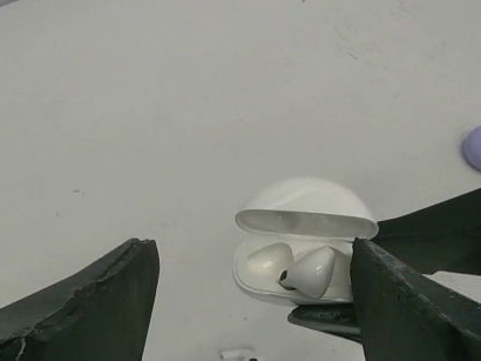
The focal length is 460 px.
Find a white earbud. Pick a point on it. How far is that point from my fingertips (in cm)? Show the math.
Where the fingertips would meet: pixel (250, 250), depth: about 14.9 cm
White earbud: pixel (309, 276), depth: about 14.9 cm
Ahead = object depth - fingertip depth = 14.9 - 14.9 = 0.0 cm
Right of the fingertips: about 1.9 cm
Down from the fingertips: about 0.9 cm
Distance = sqrt(ahead^2 + right^2 + down^2) = sqrt(0.0^2 + 1.9^2 + 0.9^2) = 2.1 cm
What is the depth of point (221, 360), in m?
0.35
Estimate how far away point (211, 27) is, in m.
0.53
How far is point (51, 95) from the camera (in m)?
0.48
